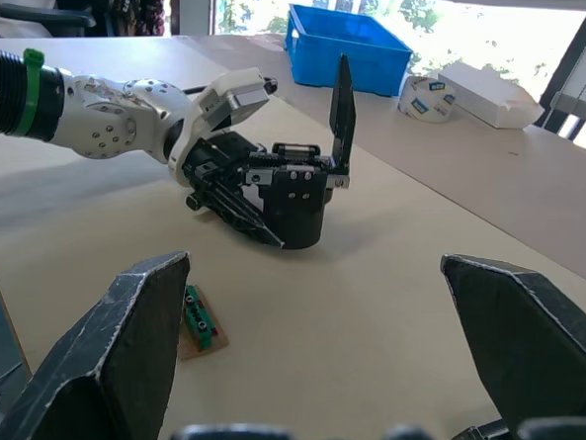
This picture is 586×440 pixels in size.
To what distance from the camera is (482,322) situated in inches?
3.36

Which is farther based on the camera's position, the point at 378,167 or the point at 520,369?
the point at 378,167

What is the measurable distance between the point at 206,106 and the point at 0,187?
0.193m

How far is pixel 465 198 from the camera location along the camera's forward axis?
15.69 inches

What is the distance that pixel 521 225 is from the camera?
0.369 metres

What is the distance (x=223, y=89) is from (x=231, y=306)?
0.146 meters

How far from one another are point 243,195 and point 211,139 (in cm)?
5.1

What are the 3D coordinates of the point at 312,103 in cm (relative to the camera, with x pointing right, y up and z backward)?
(3.0, 17.5, -57.9)

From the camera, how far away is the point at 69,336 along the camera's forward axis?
2.48 inches

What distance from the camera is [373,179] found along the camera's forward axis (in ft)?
1.344

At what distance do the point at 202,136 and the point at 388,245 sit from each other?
17.3 cm

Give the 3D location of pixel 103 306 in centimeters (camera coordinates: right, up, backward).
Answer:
(-3.4, -1.5, -6.9)

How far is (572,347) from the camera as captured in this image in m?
0.061

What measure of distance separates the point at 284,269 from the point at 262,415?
109 millimetres

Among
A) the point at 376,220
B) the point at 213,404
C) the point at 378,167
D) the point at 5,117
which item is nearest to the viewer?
the point at 213,404

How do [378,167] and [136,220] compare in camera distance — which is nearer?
[136,220]

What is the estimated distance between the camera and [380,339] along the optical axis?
9.44 inches

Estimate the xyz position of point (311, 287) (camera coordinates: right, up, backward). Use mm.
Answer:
(13, -47, -272)

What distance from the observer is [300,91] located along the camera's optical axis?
2.020ft

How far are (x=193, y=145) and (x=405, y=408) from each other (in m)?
0.228

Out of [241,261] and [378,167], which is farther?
[378,167]

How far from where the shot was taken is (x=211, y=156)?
0.968 feet

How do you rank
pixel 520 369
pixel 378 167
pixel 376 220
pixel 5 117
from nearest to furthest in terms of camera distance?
pixel 520 369 → pixel 5 117 → pixel 376 220 → pixel 378 167
